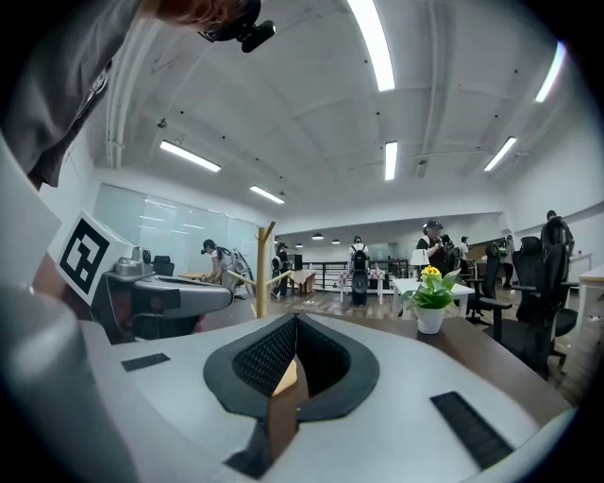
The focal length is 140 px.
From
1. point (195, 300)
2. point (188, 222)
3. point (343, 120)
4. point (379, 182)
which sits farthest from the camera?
point (379, 182)

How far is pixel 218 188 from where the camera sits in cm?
363.3

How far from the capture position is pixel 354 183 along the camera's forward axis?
4206 millimetres

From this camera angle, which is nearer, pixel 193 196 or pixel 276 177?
pixel 193 196

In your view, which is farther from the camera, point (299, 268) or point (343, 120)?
point (299, 268)

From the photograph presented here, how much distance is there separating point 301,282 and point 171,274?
3054mm

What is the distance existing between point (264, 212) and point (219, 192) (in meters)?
1.850

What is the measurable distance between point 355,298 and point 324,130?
360.5 centimetres

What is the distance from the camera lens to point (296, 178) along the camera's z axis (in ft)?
14.095

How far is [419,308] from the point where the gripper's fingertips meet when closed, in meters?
0.532

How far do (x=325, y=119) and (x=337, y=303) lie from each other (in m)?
3.926

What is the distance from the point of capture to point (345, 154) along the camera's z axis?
3131 millimetres

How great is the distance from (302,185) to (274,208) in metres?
1.595

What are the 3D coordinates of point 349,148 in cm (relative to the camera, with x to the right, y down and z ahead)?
(118.6, -223.9, 293.2)

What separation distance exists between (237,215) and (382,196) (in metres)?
4.474

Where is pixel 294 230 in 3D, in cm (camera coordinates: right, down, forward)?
(-17.8, -44.2, 523.2)

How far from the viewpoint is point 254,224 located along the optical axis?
4.731 m

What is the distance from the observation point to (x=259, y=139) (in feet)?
8.895

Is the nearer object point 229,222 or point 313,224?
point 229,222

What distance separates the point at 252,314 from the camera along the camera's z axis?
0.654 meters

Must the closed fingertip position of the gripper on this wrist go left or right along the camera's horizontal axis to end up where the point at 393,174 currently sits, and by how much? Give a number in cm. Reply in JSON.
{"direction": "right", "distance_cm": 197.0}

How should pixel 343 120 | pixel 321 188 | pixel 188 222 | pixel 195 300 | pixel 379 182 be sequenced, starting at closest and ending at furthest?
1. pixel 195 300
2. pixel 343 120
3. pixel 188 222
4. pixel 379 182
5. pixel 321 188

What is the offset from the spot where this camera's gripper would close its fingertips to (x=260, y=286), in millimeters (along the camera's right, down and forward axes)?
(-73, 37, 177)

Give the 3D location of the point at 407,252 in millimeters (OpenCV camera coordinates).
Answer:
(3870, 350, 4427)

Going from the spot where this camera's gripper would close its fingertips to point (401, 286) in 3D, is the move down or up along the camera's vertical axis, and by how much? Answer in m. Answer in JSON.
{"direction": "down", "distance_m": 0.373}

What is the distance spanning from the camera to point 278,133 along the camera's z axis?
259.1 centimetres

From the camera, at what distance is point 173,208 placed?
8.526 feet
